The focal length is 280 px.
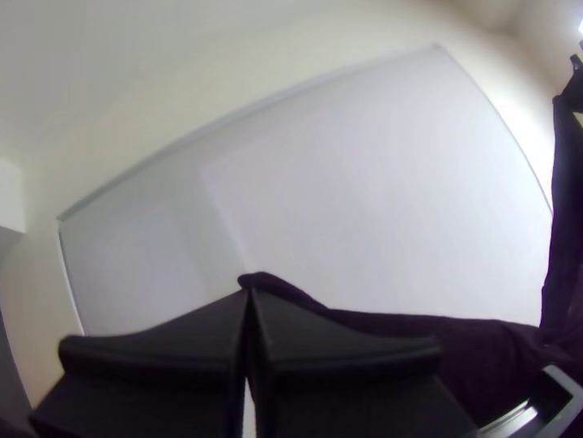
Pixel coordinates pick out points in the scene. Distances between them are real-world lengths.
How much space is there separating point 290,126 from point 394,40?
2.415ft

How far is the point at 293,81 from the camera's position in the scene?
0.948 m

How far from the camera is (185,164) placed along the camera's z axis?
0.874 m

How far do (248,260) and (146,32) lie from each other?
2.892ft

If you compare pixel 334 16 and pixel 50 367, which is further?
pixel 334 16

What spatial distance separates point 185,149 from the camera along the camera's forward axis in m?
0.887

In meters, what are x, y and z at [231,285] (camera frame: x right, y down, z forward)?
(-0.171, 0.193, 0.776)

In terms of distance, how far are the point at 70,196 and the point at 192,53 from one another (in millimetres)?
763

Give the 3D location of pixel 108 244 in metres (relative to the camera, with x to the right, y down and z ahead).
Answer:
(-0.621, 0.087, 0.803)

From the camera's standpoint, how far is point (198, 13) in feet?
2.577

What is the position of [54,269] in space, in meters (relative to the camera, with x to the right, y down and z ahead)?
(-0.899, 0.196, 0.775)

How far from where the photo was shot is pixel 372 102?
94.3cm

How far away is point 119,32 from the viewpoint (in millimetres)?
670

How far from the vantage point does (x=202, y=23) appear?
839 mm

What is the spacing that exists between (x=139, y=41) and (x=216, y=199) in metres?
0.673

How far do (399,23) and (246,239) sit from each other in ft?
4.295

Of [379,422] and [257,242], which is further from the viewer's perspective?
[257,242]

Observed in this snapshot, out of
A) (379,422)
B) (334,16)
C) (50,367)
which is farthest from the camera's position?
(334,16)

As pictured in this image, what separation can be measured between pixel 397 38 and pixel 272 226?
42.40 inches

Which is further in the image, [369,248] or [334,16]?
[334,16]

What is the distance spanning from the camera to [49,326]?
71.8 cm

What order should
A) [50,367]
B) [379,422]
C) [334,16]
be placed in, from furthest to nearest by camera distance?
[334,16], [50,367], [379,422]

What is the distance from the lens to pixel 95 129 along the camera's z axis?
901 mm
